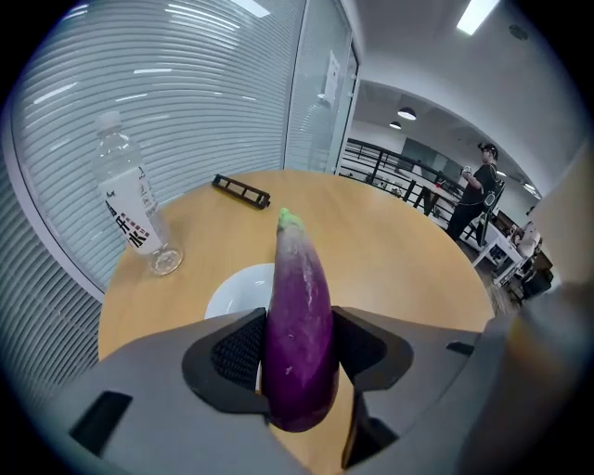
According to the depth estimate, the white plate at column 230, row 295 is 17.0 cm from the camera.
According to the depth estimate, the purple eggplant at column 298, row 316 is 7.6 cm from the camera.
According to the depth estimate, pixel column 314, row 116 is 95.1 cm from the camera.
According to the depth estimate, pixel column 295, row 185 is 50.1 cm from the camera.
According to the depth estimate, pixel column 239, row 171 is 59.9 cm from the camera.
